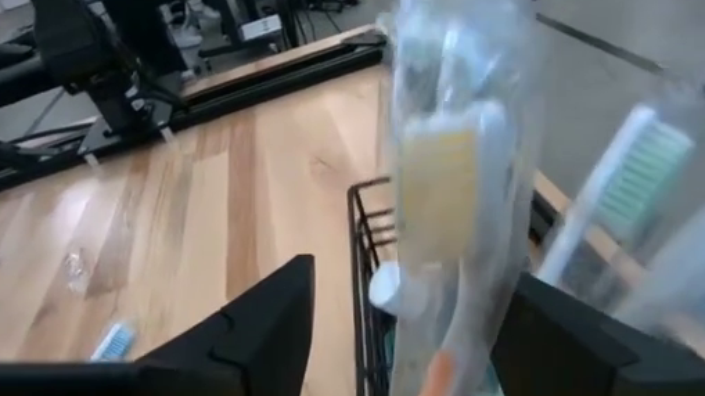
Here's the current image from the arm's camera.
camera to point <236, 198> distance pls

approx. 45 centimetres

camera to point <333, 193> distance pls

approx. 42 centimetres

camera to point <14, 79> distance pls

approx. 89 centimetres

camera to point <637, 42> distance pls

approx. 209 centimetres

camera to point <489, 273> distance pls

approx. 8 centimetres

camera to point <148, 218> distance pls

approx. 47 centimetres

